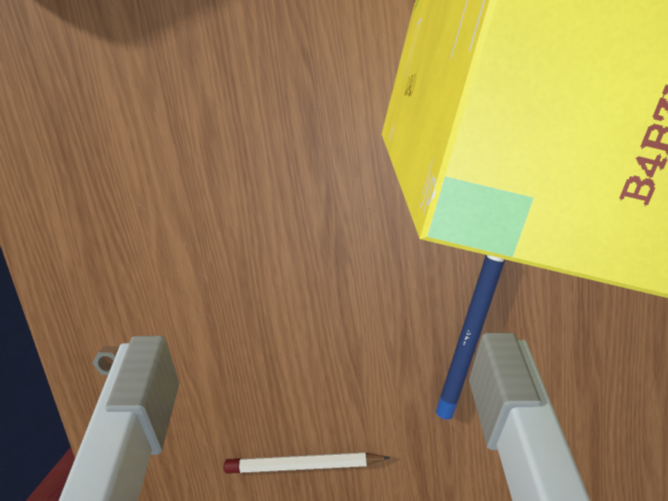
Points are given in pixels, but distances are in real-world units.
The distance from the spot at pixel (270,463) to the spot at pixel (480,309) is 17.1 cm.
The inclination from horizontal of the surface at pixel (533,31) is 0°.
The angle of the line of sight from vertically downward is 18°.
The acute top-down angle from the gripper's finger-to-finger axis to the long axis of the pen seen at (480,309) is 78°.
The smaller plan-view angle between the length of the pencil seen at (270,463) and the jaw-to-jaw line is 7°.
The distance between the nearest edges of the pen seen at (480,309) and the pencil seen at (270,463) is 4.5 cm.
